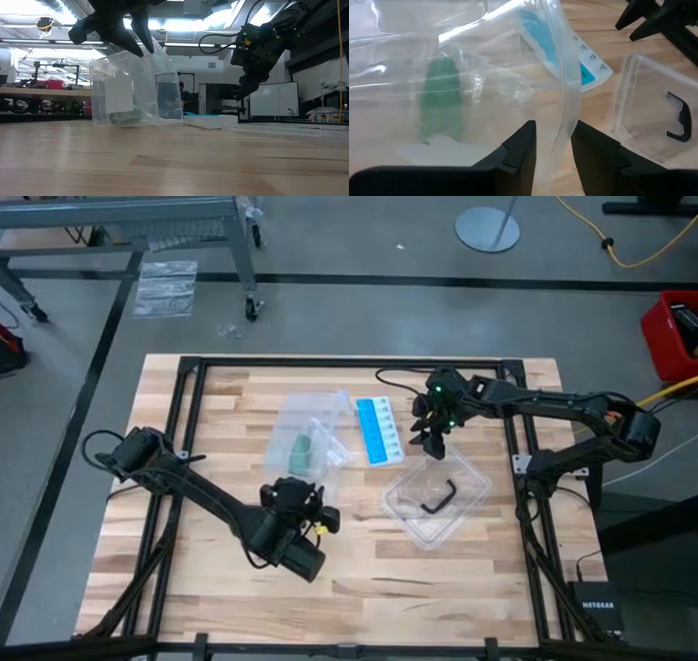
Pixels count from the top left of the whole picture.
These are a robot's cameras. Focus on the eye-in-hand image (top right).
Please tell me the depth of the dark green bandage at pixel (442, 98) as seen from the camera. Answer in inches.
~10.5 inches
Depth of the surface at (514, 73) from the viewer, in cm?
~31.8 centimetres
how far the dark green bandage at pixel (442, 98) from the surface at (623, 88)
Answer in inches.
~11.9 inches
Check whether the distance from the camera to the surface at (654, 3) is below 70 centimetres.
Yes
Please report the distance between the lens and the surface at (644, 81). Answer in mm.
~373 millimetres
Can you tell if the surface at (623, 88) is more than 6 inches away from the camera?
Yes
